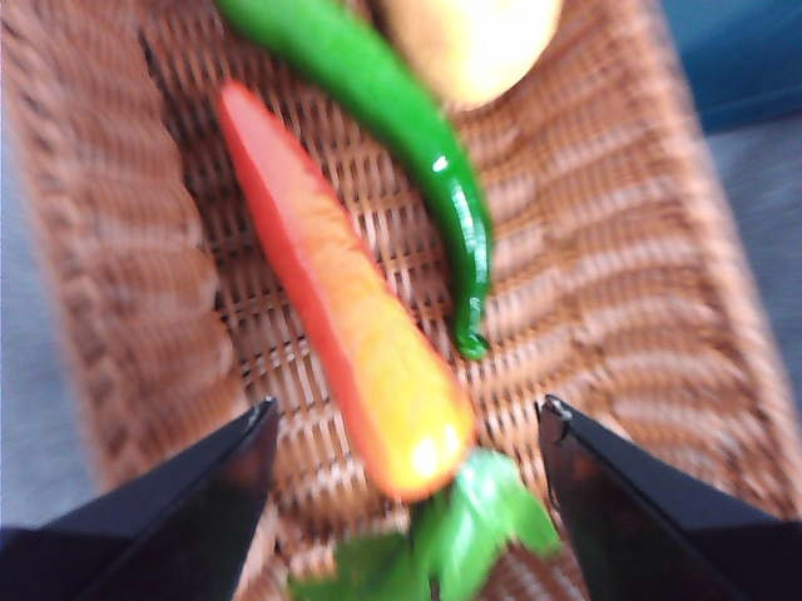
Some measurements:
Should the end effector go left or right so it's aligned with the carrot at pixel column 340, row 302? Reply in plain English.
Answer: From the hand's current position, the carrot at pixel column 340, row 302 is to the left.
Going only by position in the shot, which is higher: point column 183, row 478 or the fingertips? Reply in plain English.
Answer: The fingertips are higher in the shot.
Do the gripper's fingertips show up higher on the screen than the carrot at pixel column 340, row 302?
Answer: No.
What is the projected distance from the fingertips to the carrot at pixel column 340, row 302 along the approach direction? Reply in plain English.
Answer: The along-axis distance from the fingertips to the carrot at pixel column 340, row 302 works out to 5.0cm.
